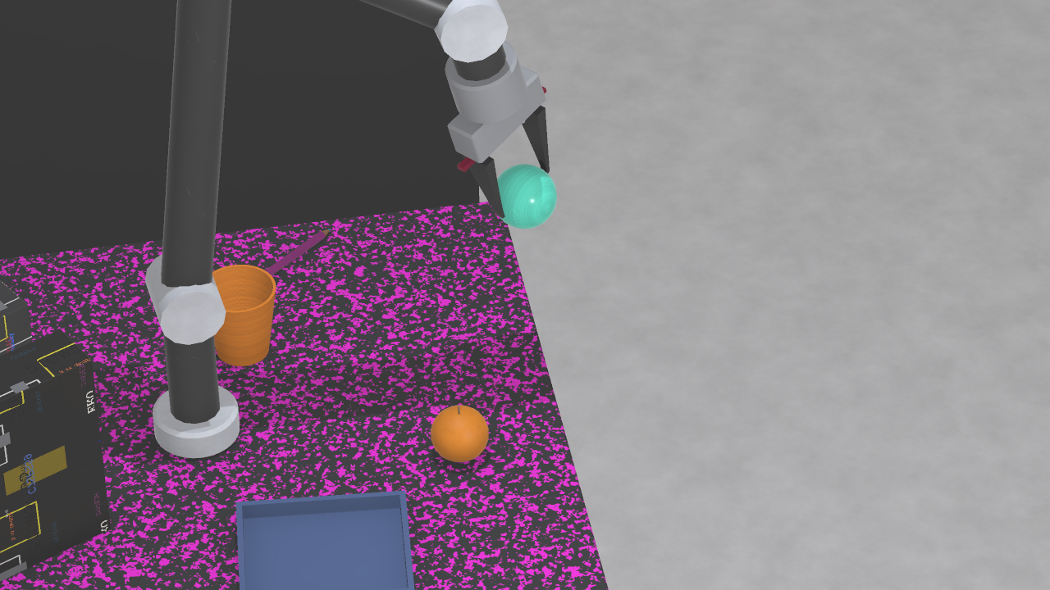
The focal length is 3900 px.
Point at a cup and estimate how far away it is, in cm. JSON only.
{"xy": [244, 314], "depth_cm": 408.6}
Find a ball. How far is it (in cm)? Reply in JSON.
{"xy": [527, 196], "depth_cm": 396.0}
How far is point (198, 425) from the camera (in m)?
4.019
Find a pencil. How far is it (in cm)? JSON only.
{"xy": [297, 252], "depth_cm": 428.0}
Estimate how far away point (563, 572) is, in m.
3.894
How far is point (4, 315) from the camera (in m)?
3.905
